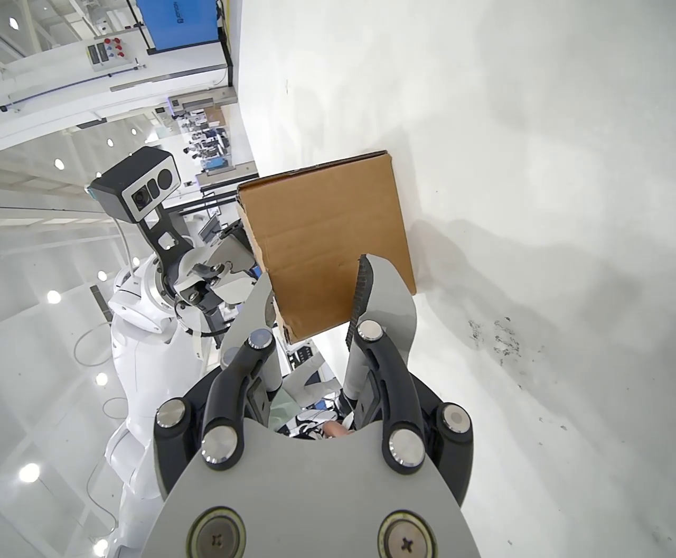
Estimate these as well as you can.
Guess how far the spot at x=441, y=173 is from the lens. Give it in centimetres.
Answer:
10.0 cm.
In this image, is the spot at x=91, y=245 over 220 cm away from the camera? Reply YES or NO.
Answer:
YES.
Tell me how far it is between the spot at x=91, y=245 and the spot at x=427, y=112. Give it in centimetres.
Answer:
627.2 cm.
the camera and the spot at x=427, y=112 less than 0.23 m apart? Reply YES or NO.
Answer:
YES.
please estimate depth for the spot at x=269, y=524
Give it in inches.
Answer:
1.9 in.
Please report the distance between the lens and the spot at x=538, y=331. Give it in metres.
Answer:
0.081 m.
